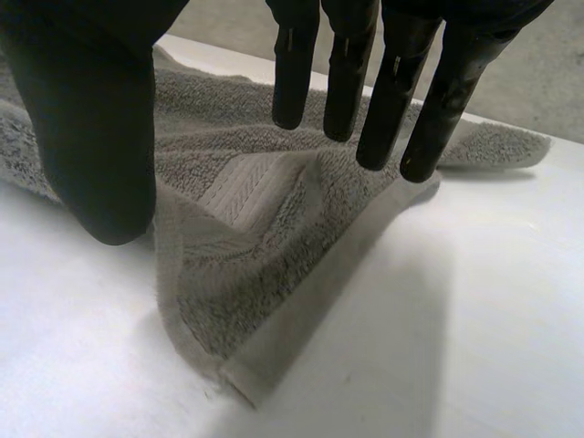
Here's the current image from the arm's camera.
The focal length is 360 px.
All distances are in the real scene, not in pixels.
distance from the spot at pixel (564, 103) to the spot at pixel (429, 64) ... 7.8 in
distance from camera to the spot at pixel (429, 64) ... 22.2 in
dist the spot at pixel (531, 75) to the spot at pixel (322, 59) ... 12.8 in
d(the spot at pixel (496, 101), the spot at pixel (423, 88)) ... 4.3 in
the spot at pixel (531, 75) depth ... 20.2 in
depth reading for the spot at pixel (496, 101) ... 21.5 in
